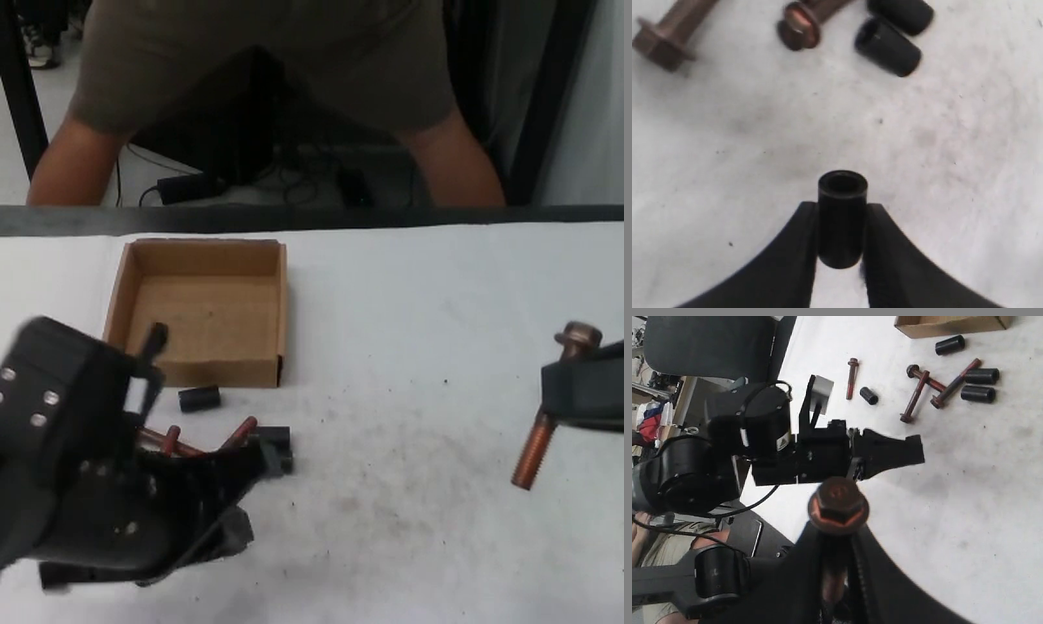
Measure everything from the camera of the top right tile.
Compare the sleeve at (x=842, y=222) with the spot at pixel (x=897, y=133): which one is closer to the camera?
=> The sleeve at (x=842, y=222).
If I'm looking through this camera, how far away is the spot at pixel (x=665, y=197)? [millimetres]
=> 122 mm.
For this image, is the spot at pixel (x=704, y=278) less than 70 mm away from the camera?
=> No.
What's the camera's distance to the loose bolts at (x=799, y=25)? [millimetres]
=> 124 mm.
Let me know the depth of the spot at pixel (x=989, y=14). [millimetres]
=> 219 mm.
